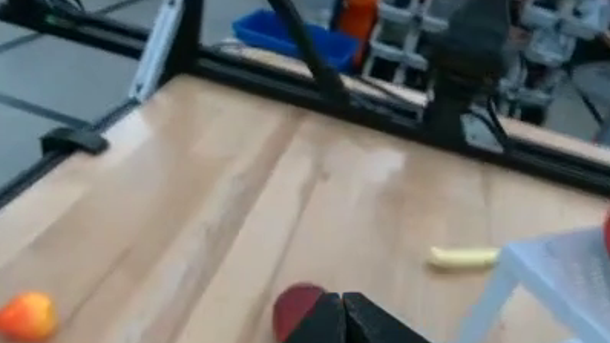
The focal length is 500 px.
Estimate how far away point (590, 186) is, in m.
0.633
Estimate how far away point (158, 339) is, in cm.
33.3
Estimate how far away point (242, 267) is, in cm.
40.5
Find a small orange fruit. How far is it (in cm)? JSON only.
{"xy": [23, 322], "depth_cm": 30.1}
